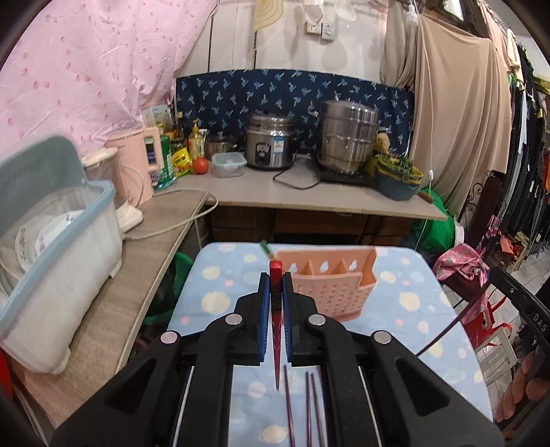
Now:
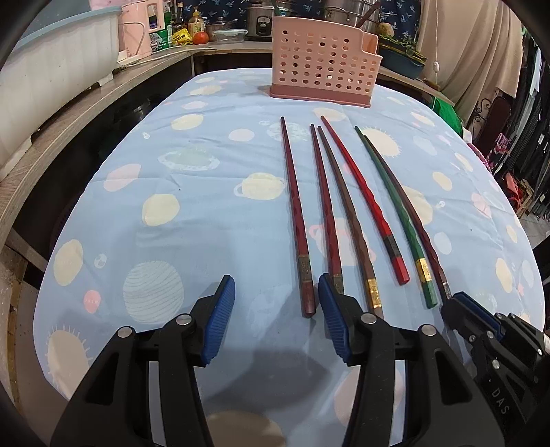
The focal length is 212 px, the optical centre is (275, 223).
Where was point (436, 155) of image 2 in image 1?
hidden
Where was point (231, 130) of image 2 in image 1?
[248, 383]
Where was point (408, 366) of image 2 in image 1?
on the gripper
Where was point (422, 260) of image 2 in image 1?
out of view
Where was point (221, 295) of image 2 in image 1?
out of view
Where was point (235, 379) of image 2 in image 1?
out of view
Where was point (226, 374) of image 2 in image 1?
out of view
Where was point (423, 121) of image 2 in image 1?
[409, 306]
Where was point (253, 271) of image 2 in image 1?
out of view
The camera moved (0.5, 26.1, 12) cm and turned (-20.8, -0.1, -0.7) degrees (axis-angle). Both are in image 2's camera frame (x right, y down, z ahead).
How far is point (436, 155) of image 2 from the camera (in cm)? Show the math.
Same point in image 1: hidden, so can't triangulate
Depth by eye ~ 24.3 cm
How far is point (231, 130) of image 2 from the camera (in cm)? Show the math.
Same point in image 1: (248, 383)
Lens distortion: too large to triangulate
Depth by eye ~ 23.2 cm
